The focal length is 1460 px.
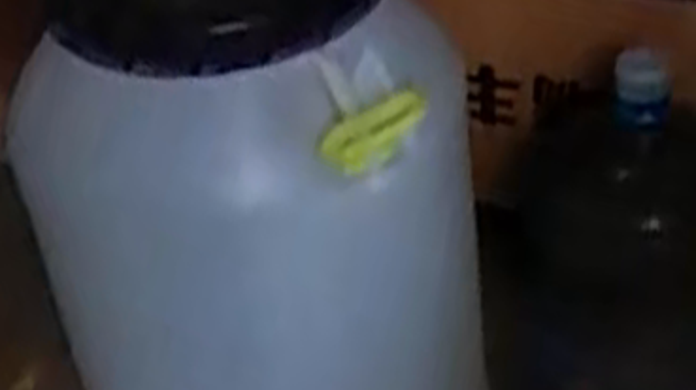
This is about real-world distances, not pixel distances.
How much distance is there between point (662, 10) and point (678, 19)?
0.033 metres

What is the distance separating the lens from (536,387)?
1.593 m

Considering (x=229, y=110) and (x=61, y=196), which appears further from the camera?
(x=61, y=196)

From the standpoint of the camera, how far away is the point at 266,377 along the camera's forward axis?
1.446 meters

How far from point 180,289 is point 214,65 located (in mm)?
285

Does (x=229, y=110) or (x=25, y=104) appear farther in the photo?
(x=25, y=104)

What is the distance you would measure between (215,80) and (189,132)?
0.078 meters

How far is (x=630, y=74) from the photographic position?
145.1 cm

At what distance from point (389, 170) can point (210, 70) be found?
19.3 centimetres

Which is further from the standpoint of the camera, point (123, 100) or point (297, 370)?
point (297, 370)

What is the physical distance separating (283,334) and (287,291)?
5.3 cm

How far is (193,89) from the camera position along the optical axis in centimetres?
121.6

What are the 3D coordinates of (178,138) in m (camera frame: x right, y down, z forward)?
(-0.142, -0.048, 1.268)

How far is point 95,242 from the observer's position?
4.591 ft

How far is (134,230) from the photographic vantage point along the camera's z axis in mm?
1362

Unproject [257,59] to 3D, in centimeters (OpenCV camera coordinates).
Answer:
(-7.1, -10.8, 118.0)

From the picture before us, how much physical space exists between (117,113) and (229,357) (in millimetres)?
279

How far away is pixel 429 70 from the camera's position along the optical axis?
1440 millimetres

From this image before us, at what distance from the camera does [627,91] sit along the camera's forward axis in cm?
146.3

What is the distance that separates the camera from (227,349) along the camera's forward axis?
1424 millimetres

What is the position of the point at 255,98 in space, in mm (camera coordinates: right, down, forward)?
(-74, -79, 1214)
